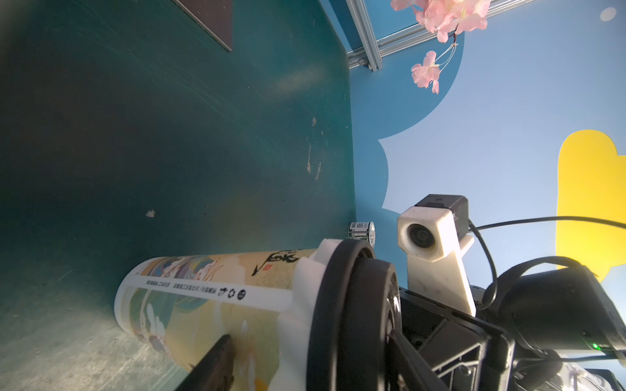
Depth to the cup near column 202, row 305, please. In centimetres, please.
~10.3 centimetres.

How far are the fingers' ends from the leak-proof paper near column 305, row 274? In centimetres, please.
~2.6 centimetres.

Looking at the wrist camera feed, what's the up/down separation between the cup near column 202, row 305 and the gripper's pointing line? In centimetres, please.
0.1 centimetres up.

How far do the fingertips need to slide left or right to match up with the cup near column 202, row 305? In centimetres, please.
5.1 centimetres to the left.

